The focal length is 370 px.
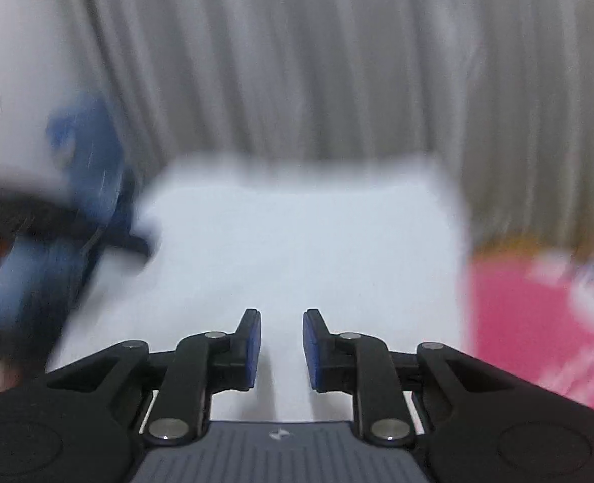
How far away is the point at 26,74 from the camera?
2.940 feet

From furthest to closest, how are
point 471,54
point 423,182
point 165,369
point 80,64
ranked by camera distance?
point 80,64 > point 471,54 > point 423,182 > point 165,369

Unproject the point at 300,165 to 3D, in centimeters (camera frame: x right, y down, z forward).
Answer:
(1.4, -25.6, 124.0)

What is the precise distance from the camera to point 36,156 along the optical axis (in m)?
0.998

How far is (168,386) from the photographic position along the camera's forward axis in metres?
0.067

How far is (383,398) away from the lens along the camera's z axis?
2.58 inches

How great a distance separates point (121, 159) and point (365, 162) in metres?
0.865

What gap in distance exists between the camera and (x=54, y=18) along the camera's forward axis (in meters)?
0.930

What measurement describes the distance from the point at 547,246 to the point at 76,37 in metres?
1.827

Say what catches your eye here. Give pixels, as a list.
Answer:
- white garment (298, 241)

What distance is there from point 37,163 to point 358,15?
1.132 metres

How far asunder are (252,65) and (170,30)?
0.304 metres

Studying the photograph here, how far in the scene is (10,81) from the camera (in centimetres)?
84.5

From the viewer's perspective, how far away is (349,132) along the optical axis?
1.133m

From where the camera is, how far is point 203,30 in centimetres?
100.6

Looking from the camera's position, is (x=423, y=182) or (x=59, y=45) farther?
(x=59, y=45)

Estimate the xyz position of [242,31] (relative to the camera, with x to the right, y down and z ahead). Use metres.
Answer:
(-0.159, -0.642, 0.996)

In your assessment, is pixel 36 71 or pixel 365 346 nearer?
pixel 365 346
